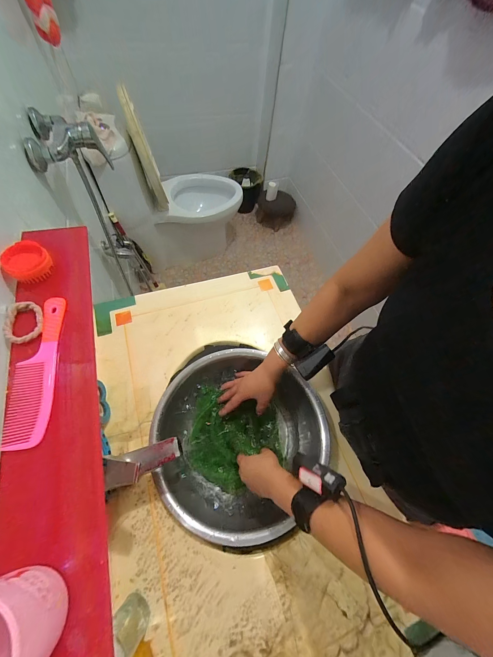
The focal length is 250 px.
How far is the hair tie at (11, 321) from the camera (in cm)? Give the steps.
Endpoints: (22, 301), (22, 344)
True span: about 5.8 cm
Span in pixels = 344 - 301 = 43 px
Distance from the camera = focal length * true span / span in pixels = 250 * 5.8 / 43 = 33.7 cm
